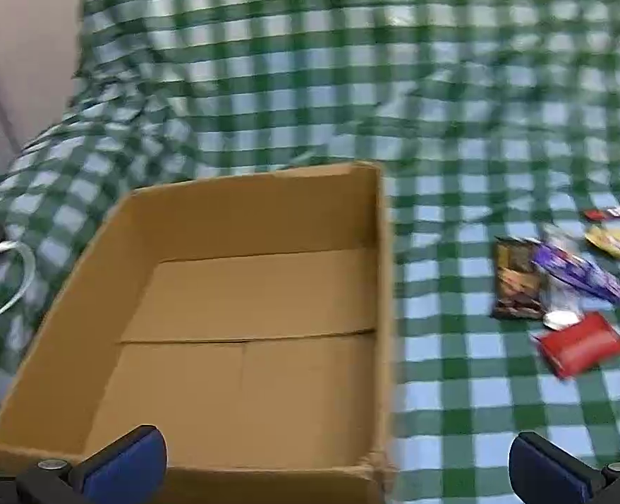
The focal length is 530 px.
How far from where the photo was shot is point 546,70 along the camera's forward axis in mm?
647

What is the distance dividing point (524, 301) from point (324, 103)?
0.426 m

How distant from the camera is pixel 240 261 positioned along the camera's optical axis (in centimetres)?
59.0

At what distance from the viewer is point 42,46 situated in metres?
0.976

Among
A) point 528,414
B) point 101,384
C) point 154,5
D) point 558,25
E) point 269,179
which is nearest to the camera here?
point 528,414

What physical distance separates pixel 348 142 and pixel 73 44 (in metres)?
0.679

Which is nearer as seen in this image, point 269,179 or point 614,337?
point 614,337

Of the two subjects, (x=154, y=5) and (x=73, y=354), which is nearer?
(x=73, y=354)

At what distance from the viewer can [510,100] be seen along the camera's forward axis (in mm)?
665

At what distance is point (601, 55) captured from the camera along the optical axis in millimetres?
633

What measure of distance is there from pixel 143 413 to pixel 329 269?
23.8 centimetres

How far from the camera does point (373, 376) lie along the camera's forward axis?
42.6 centimetres

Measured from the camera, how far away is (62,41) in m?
0.969

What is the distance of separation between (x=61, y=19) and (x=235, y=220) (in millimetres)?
732

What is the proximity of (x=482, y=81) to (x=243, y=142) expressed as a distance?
0.361 meters

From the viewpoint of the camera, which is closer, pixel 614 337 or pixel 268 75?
pixel 614 337

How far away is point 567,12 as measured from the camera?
63.1 cm

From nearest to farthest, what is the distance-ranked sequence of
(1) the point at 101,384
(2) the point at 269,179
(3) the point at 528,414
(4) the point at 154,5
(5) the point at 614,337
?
(3) the point at 528,414
(5) the point at 614,337
(1) the point at 101,384
(2) the point at 269,179
(4) the point at 154,5

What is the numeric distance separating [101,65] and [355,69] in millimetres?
411

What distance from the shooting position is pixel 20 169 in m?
0.622

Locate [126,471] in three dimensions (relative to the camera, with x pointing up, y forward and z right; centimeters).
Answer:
(-4.8, 10.6, -4.2)

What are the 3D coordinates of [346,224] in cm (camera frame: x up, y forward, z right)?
(2.9, 55.4, 3.8)

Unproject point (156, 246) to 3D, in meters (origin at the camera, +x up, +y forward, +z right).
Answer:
(0.008, 0.598, -0.178)
